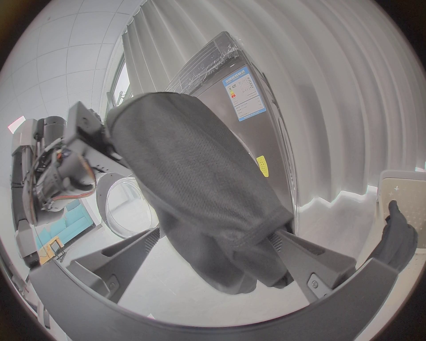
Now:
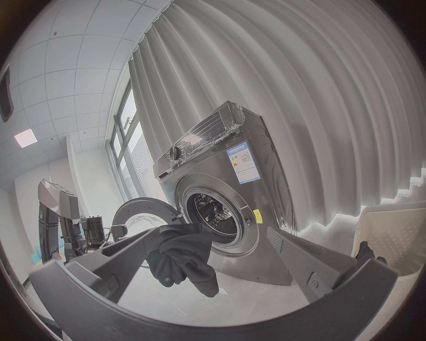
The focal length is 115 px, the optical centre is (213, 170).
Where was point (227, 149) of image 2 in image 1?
[223, 79]
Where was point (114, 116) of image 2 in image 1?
[107, 93]
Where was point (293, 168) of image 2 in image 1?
[298, 133]
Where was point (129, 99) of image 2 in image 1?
[122, 73]
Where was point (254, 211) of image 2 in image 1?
[258, 159]
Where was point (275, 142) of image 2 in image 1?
[278, 102]
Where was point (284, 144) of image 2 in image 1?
[288, 105]
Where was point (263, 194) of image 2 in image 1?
[269, 132]
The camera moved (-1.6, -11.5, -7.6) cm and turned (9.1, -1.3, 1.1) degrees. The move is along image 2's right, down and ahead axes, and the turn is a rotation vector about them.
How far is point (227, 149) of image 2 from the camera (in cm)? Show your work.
Match in image 1: (223, 79)
Lens distortion: too large to triangulate
Depth by eye ≈ 33.4 cm
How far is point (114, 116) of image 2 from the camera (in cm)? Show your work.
Match in image 1: (107, 93)
Lens distortion: too large to triangulate
Depth by eye ≈ 223.4 cm
